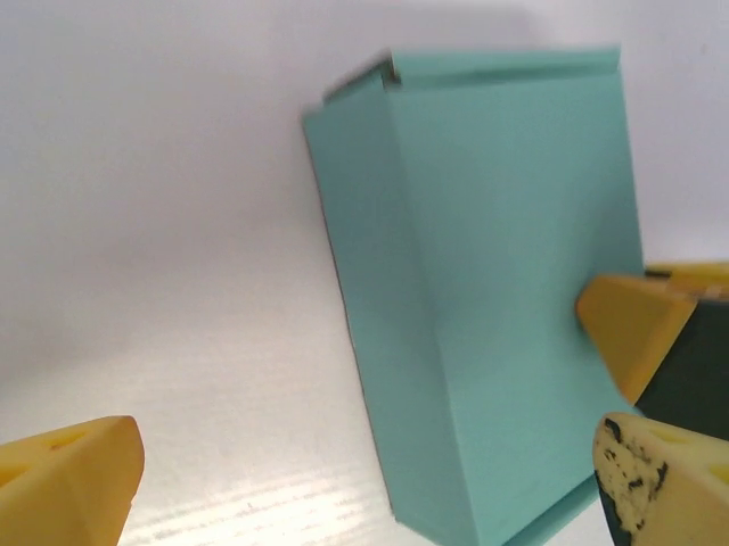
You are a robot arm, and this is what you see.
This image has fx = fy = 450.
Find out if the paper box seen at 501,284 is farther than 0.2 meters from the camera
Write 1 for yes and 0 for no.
0
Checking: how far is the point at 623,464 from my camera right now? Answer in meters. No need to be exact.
0.08 meters.
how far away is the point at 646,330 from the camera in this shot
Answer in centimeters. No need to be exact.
13 centimeters.
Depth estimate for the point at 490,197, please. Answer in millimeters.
129 millimeters.
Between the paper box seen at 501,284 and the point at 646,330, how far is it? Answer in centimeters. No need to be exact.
4 centimeters.
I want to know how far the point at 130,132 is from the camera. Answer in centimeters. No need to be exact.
12 centimeters.
